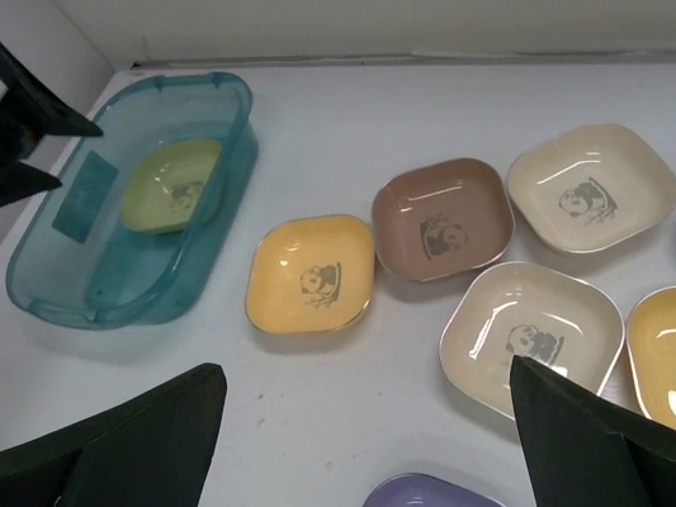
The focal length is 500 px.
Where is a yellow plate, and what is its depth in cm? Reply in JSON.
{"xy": [312, 265], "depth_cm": 57.8}
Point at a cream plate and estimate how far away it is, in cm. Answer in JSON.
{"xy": [594, 186], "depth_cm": 52.8}
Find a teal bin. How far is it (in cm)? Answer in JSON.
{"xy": [95, 265], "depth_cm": 67.4}
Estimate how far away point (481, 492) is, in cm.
43.0
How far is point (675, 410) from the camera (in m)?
0.41
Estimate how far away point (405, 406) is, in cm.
47.9
